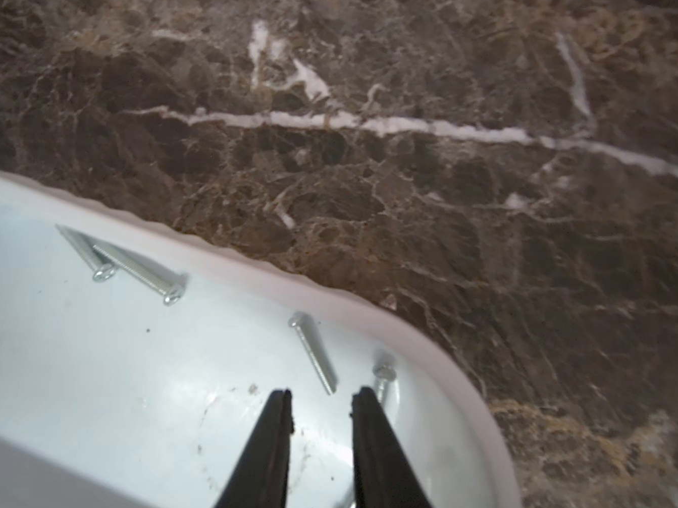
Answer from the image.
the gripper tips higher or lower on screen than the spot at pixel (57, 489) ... higher
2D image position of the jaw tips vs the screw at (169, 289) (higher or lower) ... lower
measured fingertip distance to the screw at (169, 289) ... 8.6 centimetres
